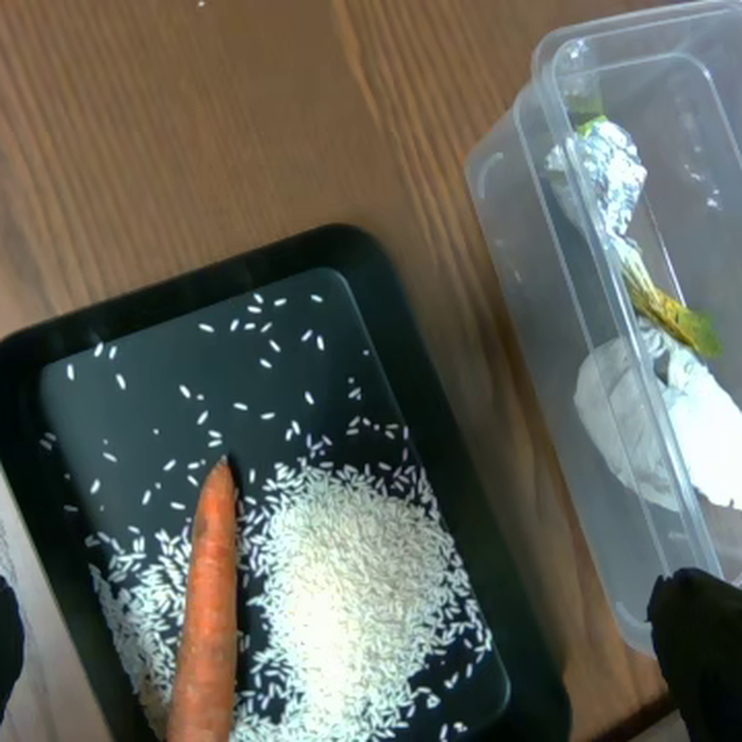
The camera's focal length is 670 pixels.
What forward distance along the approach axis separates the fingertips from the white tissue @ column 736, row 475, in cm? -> 22.3cm.
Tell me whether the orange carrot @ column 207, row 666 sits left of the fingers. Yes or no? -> Yes.
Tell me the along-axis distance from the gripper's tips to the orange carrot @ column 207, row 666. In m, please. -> 0.135m.
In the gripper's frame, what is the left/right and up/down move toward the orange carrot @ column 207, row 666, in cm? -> 5.4cm to the left and 17.3cm down.
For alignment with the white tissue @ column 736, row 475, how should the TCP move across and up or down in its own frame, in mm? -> 216mm to the right and 132mm down.
